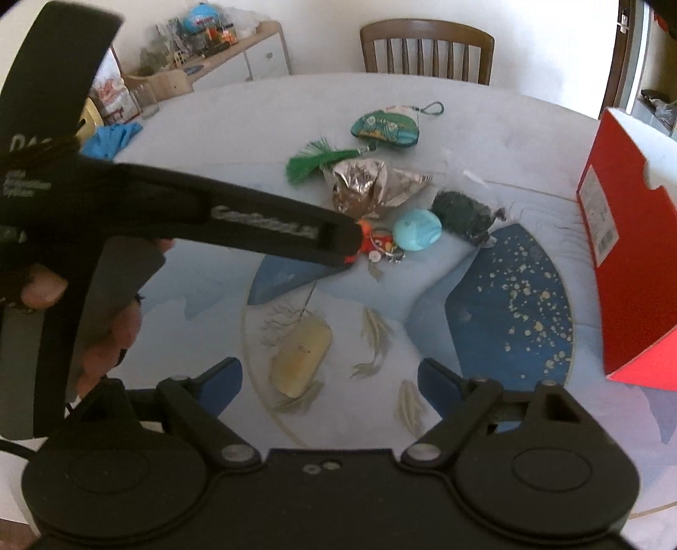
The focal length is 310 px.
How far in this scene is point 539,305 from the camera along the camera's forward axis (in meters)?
0.198

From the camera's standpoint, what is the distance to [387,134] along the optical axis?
293 millimetres

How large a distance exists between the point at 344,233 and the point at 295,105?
0.407m

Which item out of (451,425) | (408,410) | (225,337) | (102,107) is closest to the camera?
(451,425)

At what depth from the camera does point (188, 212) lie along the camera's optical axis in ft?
0.293

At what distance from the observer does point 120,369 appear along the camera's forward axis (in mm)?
218

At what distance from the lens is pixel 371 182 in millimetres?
233

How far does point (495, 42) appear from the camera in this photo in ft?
2.452

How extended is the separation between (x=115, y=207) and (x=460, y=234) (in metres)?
0.226

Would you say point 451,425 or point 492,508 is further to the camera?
point 451,425

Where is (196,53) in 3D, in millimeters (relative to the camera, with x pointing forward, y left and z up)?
(795, 468, 817)

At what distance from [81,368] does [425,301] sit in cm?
21.0

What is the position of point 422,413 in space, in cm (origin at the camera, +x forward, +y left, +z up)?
(17.3, -5.4, -7.4)

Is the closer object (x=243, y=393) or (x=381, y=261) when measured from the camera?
(x=243, y=393)

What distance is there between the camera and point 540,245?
0.740 ft

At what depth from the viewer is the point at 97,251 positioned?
3.35 inches

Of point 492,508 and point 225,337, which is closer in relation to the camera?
point 492,508

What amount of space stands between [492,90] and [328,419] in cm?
54.6

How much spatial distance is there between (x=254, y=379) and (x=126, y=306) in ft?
0.340

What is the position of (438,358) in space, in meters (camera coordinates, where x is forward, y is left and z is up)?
(0.191, -0.068, -0.044)

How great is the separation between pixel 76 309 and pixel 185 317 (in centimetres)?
14.9

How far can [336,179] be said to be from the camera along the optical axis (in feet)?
0.763

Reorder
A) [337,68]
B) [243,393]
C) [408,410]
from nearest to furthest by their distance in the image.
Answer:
[408,410] → [243,393] → [337,68]
